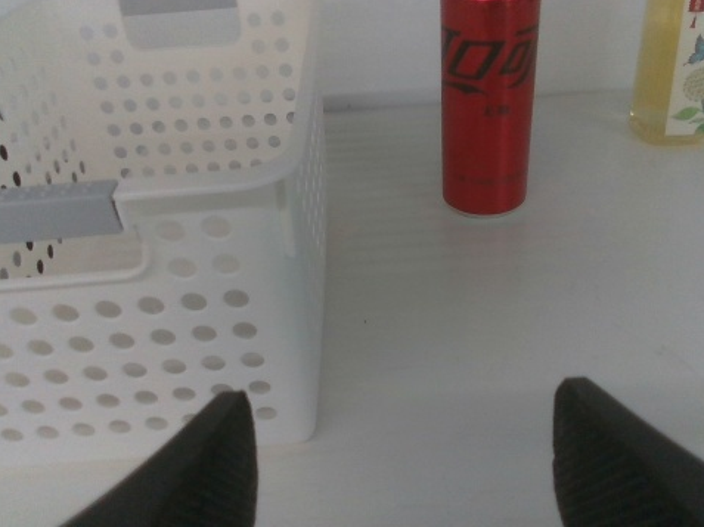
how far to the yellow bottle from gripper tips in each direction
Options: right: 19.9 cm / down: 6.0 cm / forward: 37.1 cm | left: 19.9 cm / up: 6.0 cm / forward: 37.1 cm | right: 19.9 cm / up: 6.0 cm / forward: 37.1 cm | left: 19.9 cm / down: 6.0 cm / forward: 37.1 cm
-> right: 19.9 cm / up: 6.0 cm / forward: 37.1 cm
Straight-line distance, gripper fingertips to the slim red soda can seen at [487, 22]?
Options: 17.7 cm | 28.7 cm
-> 28.7 cm
